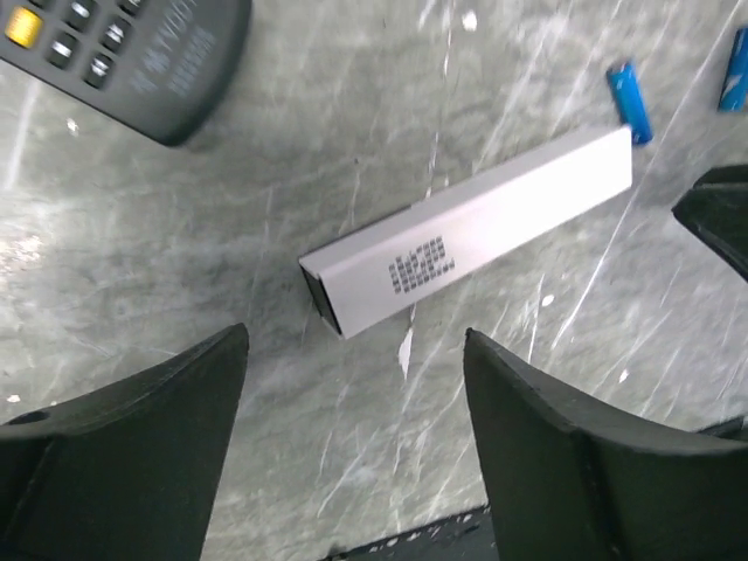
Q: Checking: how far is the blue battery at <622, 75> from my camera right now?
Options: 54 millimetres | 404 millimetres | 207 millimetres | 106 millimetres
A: 207 millimetres
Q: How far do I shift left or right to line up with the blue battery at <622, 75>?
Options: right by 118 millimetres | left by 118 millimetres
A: right by 118 millimetres
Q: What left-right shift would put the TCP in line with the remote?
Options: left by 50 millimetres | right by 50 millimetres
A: left by 50 millimetres
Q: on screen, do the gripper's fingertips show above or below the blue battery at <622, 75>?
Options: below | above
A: below
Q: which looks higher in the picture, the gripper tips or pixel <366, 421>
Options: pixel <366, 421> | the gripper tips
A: the gripper tips
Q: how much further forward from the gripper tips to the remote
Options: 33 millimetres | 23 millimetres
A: 33 millimetres
